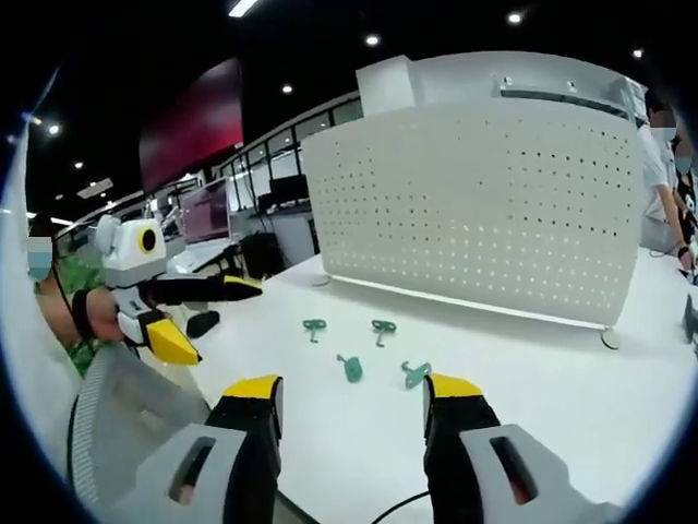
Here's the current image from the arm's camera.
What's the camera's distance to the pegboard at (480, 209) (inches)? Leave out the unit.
12.8

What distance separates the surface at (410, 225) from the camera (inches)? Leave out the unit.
16.5

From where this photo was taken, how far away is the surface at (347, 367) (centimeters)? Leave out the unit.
30.6

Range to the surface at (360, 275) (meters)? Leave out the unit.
0.556

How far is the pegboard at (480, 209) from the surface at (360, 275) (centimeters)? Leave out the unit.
31.9

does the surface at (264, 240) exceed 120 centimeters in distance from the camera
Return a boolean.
True

